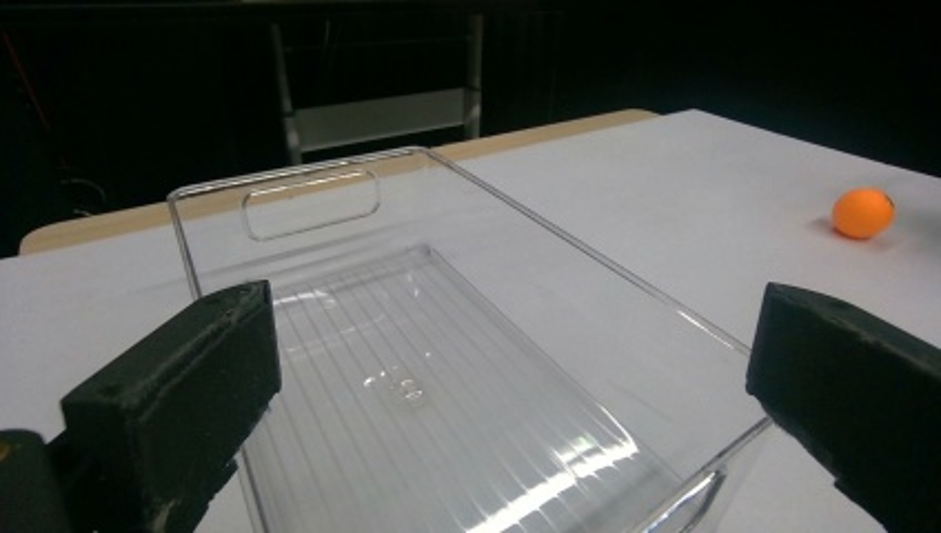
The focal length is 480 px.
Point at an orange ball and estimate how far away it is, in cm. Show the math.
Pixel: (864, 207)
Opposite edges: (863, 189), (863, 238)
Span in the image = 238 − 189 = 49 px
Physical span ≈ 4.0 cm
Depth = focal length × physical span / span in the image = 480 × 4.0 / 49 = 39.2 cm
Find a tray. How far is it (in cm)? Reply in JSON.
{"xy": [458, 318], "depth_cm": 30.2}
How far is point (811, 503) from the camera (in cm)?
20.8
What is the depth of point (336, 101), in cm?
187.9
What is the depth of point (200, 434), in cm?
6.6
